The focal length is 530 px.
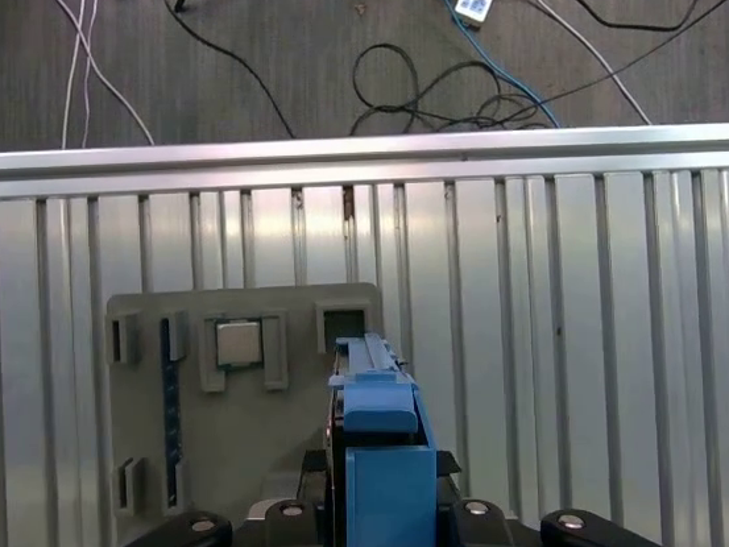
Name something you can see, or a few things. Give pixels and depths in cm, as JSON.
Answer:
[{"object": "processor chip", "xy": [240, 344], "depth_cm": 38.4}, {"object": "fixture plate", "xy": [146, 413], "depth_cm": 38.6}]

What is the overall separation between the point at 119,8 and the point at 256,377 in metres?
1.220

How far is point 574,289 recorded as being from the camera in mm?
419

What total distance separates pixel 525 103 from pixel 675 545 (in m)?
1.079

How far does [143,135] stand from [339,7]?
1.859 ft

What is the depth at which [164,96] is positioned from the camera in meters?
1.235

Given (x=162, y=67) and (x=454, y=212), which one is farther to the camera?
(x=162, y=67)

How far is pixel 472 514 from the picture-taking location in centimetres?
11.2

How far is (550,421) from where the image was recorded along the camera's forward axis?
0.416 meters

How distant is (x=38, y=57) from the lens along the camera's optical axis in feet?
4.007

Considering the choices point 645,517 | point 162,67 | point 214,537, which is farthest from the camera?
point 162,67

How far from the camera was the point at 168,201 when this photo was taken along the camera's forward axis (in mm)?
401

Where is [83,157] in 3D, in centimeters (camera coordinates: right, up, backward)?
(-21.9, 9.0, -39.6)

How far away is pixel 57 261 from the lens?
395 mm

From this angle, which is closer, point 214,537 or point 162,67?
point 214,537

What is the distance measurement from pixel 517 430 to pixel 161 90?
1.168 metres

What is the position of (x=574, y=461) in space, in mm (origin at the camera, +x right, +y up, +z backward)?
(164, -148, -415)

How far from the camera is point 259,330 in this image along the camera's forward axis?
15.25 inches
